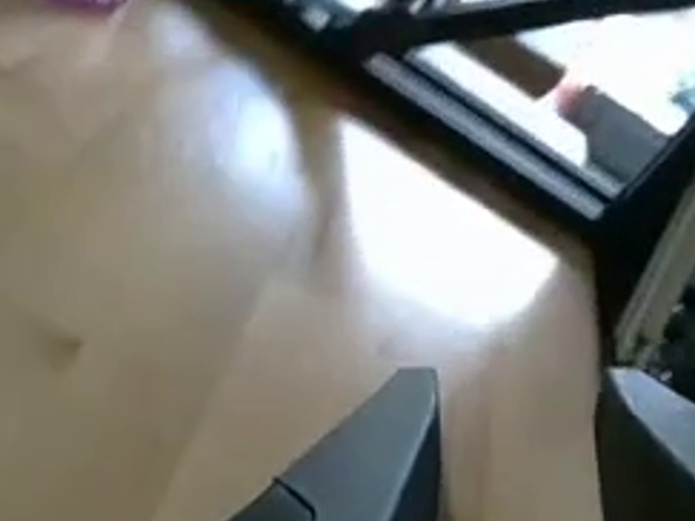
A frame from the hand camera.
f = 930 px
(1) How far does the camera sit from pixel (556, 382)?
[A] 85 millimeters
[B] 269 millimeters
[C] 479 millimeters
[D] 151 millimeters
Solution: C
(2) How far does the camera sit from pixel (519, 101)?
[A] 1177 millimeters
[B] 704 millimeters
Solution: B
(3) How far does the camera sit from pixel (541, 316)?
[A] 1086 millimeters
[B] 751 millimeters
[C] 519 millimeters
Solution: C
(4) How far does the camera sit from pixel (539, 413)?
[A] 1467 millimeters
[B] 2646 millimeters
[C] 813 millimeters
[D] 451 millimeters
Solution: D
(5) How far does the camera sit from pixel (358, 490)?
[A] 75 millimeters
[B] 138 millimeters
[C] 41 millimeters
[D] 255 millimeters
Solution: A
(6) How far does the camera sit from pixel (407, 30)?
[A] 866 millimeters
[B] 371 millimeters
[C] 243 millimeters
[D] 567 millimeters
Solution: D
